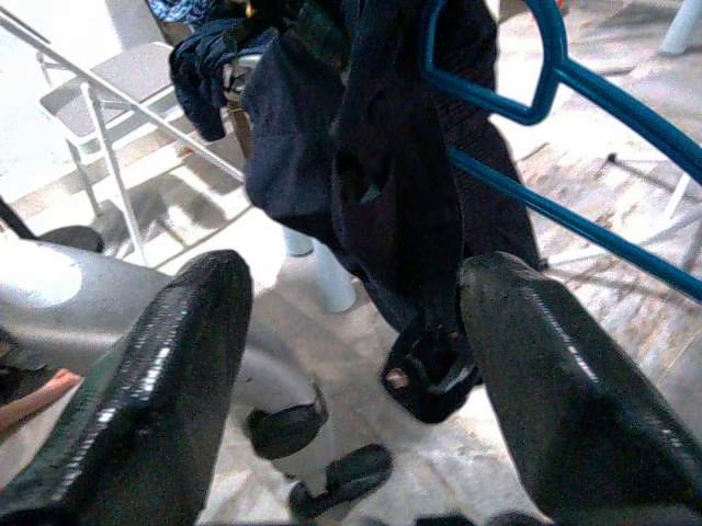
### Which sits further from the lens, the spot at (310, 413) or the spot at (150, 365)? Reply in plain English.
Between the spot at (150, 365) and the spot at (310, 413), the one lying at greater depth is the spot at (310, 413).

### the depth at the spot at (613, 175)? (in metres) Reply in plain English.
The spot at (613, 175) lies at roughly 1.238 metres from the camera.

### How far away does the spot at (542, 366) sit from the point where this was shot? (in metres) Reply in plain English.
In camera coordinates, the spot at (542, 366) has a depth of 0.065 metres.

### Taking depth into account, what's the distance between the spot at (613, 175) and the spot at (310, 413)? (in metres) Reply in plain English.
Measured in 3D, the distance from the spot at (613, 175) to the spot at (310, 413) is 1.149 metres.

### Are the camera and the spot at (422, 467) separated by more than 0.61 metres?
yes

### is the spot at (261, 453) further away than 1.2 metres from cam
no

